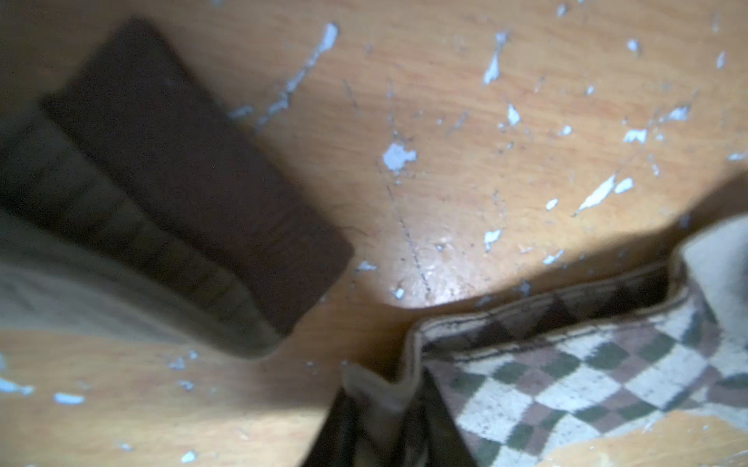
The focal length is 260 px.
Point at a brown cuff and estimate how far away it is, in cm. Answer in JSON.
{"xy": [133, 109], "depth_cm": 5.8}
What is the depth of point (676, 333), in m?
0.100
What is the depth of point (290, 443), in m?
0.099
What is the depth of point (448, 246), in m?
0.085
